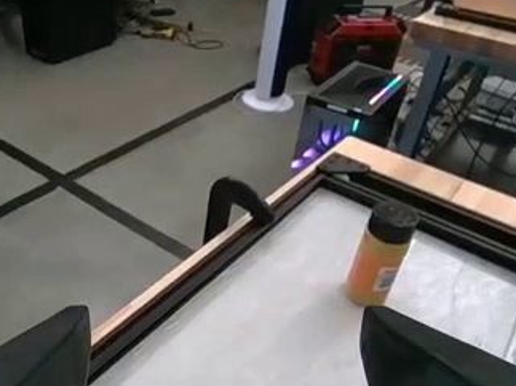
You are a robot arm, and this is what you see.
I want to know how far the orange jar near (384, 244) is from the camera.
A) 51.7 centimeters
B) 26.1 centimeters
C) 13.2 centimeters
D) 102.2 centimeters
A
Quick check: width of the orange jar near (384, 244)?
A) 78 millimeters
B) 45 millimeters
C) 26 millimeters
B
